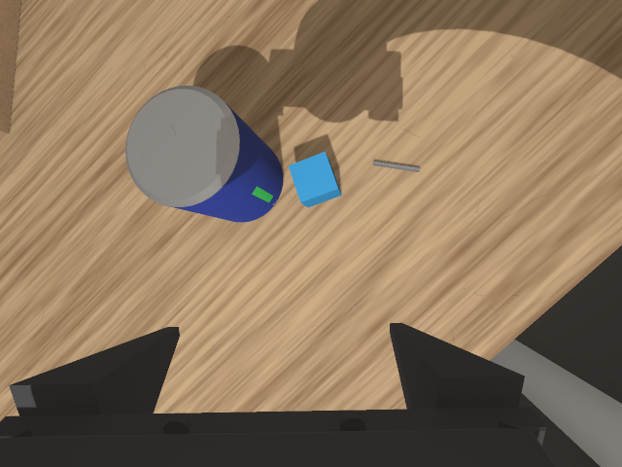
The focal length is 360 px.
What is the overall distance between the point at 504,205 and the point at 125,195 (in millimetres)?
333

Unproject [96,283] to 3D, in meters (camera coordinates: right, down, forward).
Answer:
(-0.203, 0.047, 0.337)

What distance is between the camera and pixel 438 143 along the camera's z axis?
290 millimetres

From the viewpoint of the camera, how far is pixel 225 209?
243 mm

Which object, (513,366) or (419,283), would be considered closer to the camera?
(419,283)

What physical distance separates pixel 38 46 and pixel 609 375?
34.46 inches

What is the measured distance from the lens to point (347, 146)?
11.93 inches

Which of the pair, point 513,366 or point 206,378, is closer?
point 206,378

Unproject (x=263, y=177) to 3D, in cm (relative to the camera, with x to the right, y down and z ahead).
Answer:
(-3.4, -4.0, 25.6)

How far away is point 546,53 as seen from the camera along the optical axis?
0.280m

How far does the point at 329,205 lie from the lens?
303mm

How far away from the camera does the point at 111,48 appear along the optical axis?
35.0cm

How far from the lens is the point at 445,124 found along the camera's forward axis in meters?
0.290

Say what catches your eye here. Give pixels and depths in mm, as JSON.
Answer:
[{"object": "can", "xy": [201, 157], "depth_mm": 206}, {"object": "block", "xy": [315, 180], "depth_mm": 274}]

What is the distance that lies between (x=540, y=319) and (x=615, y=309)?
0.645ft

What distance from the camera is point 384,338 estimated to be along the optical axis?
28.8 cm

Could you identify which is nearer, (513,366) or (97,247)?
(97,247)

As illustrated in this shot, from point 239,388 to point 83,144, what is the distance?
0.909ft
